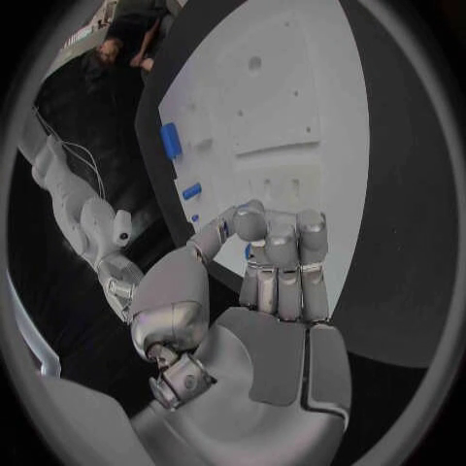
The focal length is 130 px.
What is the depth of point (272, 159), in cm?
14.4
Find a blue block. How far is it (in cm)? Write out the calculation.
Pixel: (169, 133)
Opposite edges: (166, 125), (175, 158)
Span in the image = √((175 − 166)² + (158 − 125)²) = 34 px
Actual span ≈ 6.2 cm
Depth = focal length × actual span / span in the image = 130 × 6.2 / 34 = 23.7 cm
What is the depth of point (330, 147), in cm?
9.7
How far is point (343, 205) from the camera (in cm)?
11.0
